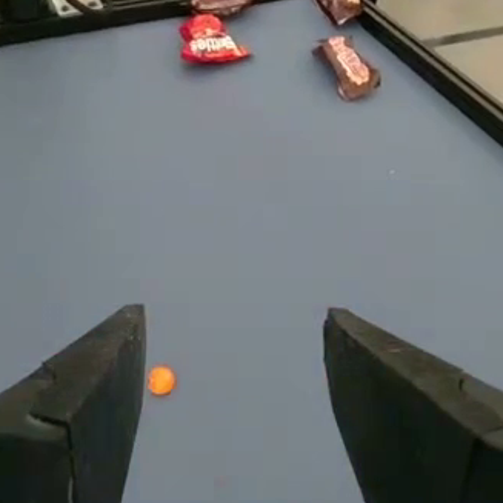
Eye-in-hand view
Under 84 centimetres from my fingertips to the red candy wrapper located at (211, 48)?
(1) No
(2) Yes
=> 2
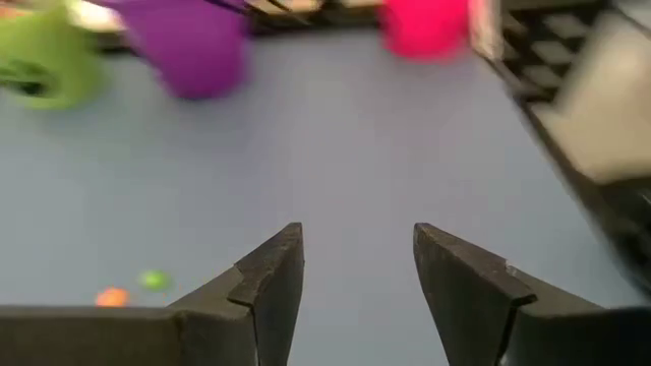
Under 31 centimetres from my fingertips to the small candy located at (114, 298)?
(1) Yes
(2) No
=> 1
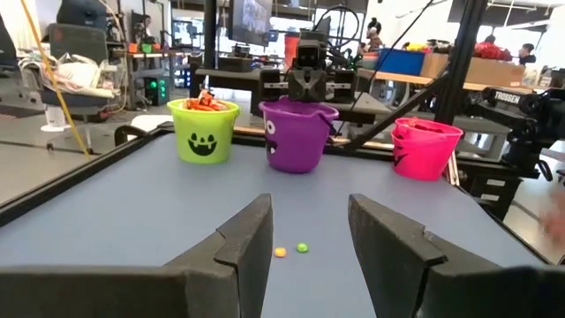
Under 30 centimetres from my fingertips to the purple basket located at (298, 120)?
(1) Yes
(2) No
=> 2
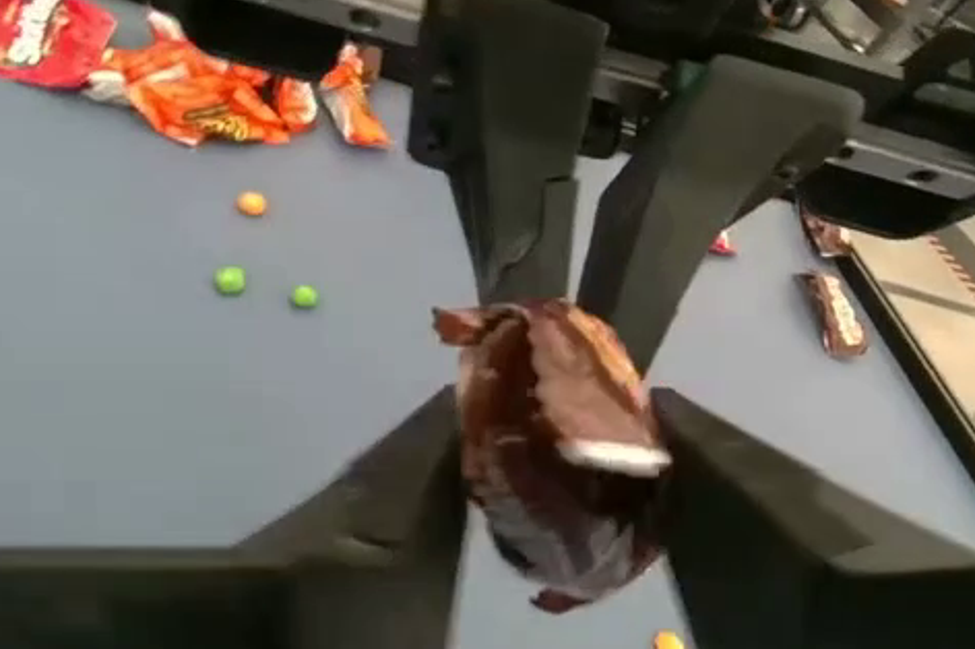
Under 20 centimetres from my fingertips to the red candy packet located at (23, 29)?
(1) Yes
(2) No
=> 2
